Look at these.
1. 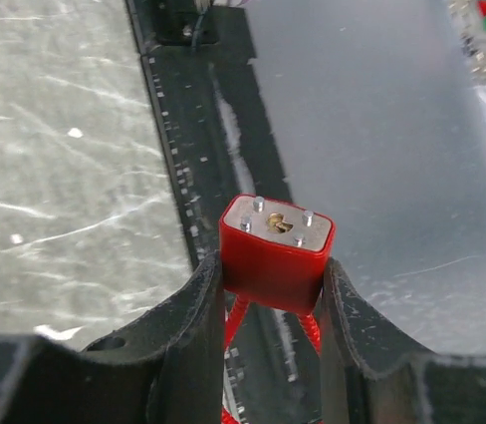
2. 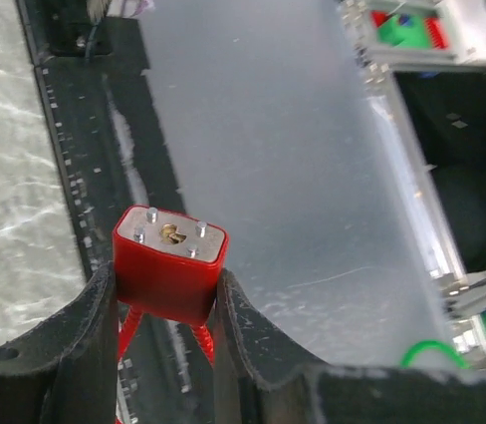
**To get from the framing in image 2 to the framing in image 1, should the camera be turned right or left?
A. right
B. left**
B

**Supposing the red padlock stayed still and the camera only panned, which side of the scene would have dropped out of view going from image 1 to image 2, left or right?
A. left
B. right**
A

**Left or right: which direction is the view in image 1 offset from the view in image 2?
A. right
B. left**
B

